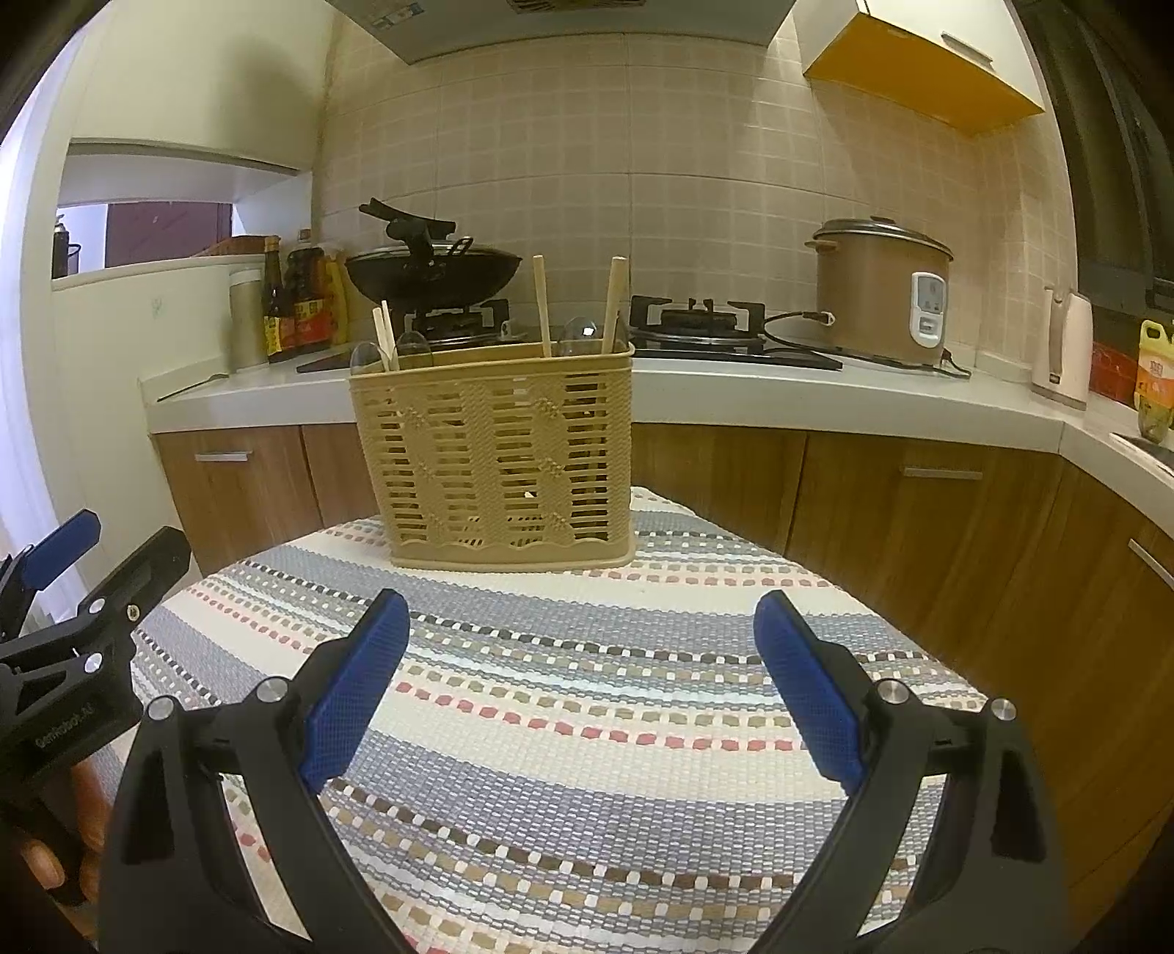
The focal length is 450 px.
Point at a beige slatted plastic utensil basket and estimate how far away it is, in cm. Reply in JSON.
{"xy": [496, 459], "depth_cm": 27.3}
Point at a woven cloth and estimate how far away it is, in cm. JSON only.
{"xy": [588, 734], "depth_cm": 18.4}
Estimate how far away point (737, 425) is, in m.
0.427
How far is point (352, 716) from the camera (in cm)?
6.9
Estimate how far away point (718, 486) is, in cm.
46.1
